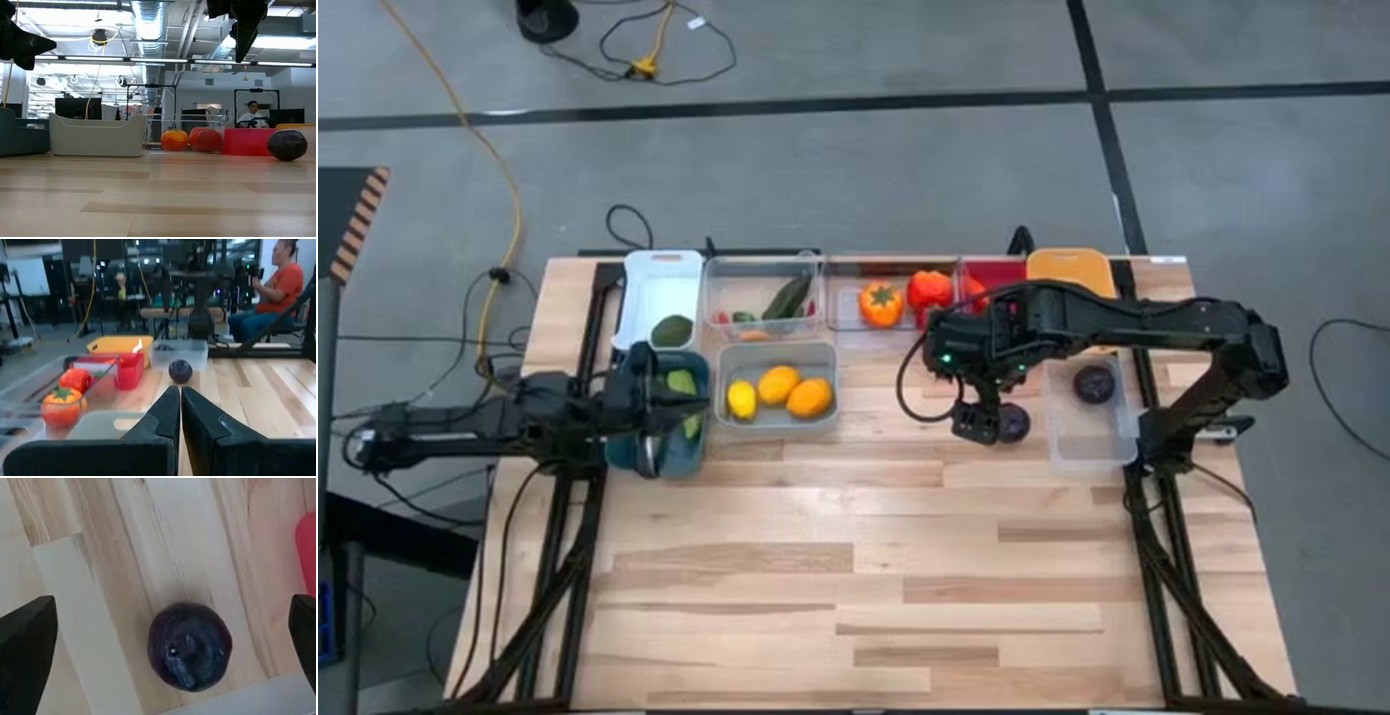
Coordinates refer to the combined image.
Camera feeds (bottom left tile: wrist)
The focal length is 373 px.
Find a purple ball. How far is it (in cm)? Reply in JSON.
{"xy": [189, 645], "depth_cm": 26.9}
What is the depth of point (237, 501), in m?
0.307
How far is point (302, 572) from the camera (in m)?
0.318
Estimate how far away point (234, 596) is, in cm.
31.9
